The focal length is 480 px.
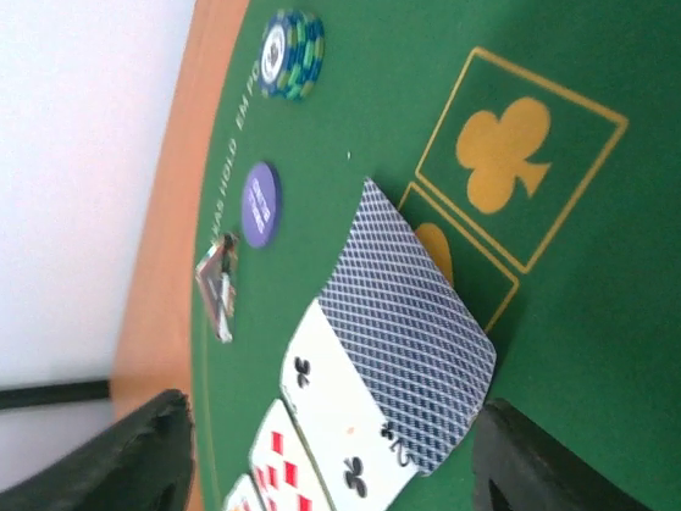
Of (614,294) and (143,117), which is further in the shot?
(143,117)

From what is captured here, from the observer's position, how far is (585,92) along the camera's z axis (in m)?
0.113

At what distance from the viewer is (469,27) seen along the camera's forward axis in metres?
0.144

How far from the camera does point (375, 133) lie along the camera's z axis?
181mm

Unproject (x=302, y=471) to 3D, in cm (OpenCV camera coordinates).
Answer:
(-1.8, 9.8, 21.6)

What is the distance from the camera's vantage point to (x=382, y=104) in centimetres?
17.8

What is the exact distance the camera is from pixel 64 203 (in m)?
0.523

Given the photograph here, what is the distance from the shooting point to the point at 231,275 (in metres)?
0.298

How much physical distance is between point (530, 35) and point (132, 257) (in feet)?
1.953

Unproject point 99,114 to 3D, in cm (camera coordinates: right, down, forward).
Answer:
(-23.9, -14.0, 46.5)

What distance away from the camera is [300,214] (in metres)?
0.229

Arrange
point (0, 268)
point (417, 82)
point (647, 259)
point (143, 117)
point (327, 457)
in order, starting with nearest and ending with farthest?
1. point (647, 259)
2. point (417, 82)
3. point (327, 457)
4. point (143, 117)
5. point (0, 268)

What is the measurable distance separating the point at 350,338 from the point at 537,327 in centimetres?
7.9

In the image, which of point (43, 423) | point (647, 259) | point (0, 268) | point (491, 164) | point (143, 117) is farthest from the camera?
point (43, 423)

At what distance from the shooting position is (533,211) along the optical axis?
0.124m

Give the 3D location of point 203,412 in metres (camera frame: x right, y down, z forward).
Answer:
(-0.101, 0.115, 0.348)

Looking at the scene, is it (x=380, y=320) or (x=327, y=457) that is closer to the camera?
(x=380, y=320)

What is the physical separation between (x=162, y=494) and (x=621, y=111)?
0.403 ft

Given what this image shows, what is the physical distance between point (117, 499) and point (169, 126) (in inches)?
18.16

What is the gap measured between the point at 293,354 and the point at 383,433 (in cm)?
6.8

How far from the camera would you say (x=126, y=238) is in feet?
1.954

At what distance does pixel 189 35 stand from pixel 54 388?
64.0 centimetres

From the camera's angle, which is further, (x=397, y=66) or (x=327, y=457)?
(x=327, y=457)
